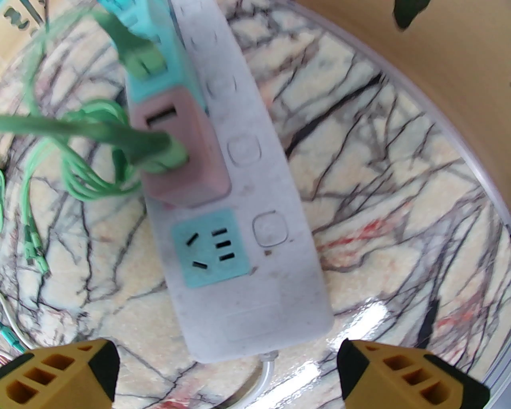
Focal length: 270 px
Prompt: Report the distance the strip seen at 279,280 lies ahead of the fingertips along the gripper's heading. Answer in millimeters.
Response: Approximately 37 millimeters

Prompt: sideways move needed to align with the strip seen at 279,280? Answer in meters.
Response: 0.021 meters to the right

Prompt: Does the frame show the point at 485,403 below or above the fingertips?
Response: Below

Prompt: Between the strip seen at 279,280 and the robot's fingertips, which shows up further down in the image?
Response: The robot's fingertips

